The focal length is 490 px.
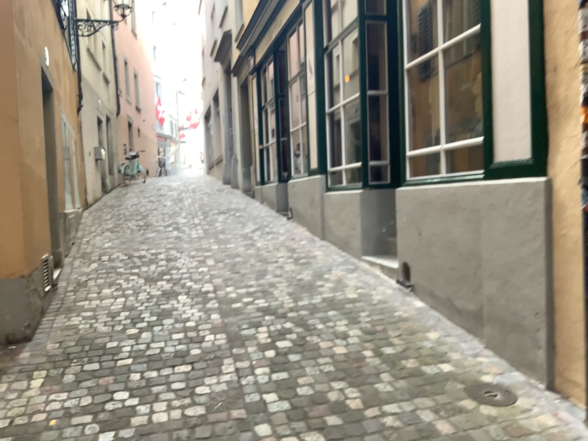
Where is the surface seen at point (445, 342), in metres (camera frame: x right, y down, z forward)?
(1.04, 0.81, 3.28)

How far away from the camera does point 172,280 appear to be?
4.79 meters

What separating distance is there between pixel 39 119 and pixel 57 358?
6.32 ft

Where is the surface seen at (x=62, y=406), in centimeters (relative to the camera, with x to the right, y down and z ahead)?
(-119, 98, 260)

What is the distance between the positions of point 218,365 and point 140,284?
1885mm

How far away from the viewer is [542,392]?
265 centimetres

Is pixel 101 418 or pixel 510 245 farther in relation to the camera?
pixel 510 245

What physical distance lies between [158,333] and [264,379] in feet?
3.41

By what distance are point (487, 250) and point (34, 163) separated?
3394mm

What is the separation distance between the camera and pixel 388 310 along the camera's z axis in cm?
383

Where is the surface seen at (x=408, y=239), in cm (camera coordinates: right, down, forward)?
(103, 16, 424)

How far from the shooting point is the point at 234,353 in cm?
317

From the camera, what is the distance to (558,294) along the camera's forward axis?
2.63m

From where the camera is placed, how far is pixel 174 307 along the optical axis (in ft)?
13.2

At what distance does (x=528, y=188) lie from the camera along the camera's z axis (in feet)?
9.01

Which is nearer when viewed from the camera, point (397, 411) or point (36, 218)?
point (397, 411)

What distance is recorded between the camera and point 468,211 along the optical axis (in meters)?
3.34

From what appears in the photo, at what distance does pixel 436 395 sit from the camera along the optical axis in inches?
104

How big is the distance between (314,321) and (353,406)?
3.76 ft

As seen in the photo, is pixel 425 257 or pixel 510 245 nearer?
pixel 510 245

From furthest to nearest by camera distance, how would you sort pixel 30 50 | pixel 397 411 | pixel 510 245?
pixel 30 50, pixel 510 245, pixel 397 411

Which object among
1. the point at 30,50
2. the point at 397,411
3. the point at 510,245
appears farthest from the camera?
the point at 30,50

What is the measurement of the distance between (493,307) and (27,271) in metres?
3.37
